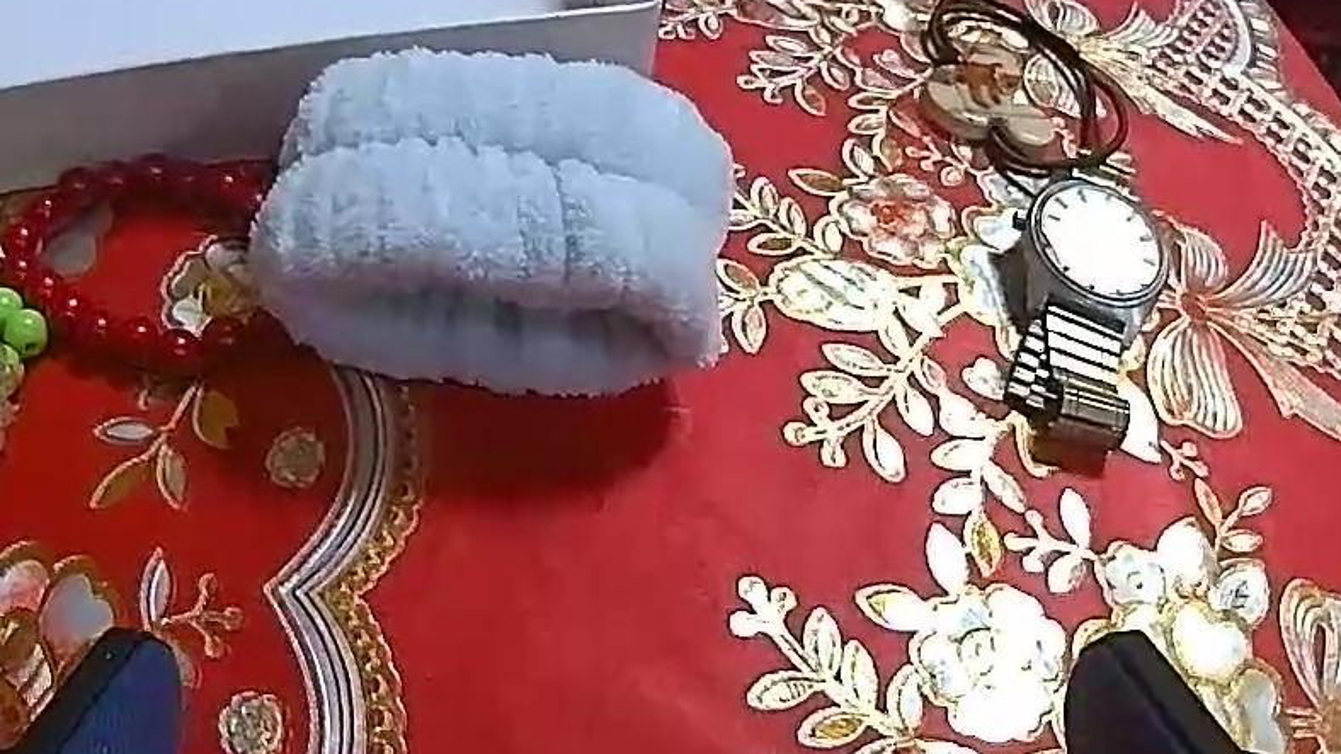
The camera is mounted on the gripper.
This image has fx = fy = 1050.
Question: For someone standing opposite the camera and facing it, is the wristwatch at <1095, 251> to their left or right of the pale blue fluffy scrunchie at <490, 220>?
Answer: left

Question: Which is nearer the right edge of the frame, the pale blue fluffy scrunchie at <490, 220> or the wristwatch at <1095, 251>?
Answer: the wristwatch

